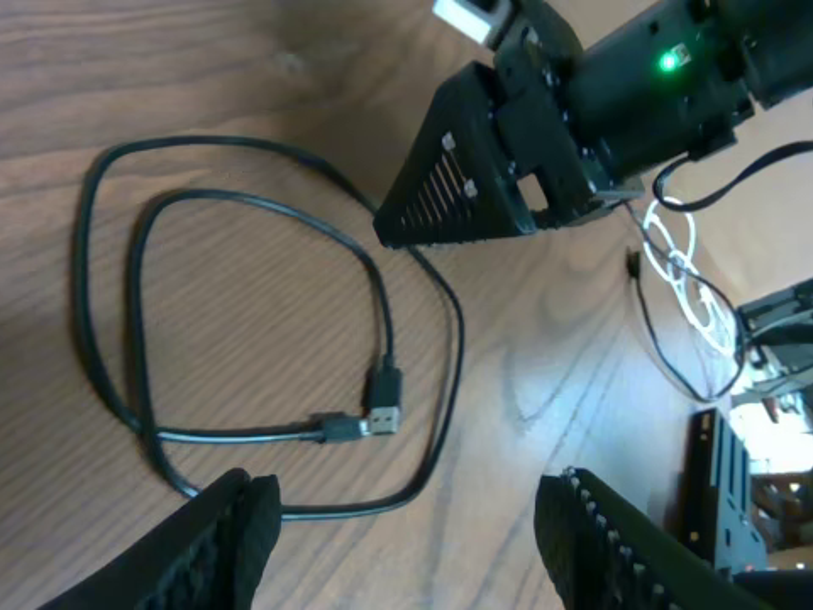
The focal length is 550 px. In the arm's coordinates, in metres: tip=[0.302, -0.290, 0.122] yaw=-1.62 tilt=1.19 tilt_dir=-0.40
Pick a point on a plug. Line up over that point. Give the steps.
Plug: at (385, 378)
Going straight down, the gripper lands at: (148, 581)
Gap right in the image ≈ 0.085 m
Gap up in the image ≈ 0.098 m
Image right, in the arm's axes = (cos(yaw), sin(yaw)) = (cos(-1.62), sin(-1.62)) = (-0.049, -0.999)
Image up, in the arm's axes = (-sin(yaw), cos(yaw)) = (0.999, -0.049)
Move = gap right × image right + gap up × image up = 0.085 × (-0.049, -0.999) + 0.098 × (0.999, -0.049) = (0.094, -0.090) m
Goal = tip + move = (0.302, -0.290) + (0.094, -0.090) = (0.396, -0.380) m
Distance to move = √(0.094² + (-0.090)²) = 0.130 m
Lined up before moving (within 0.02 m)? 0.130 ≥ 0.02, so no
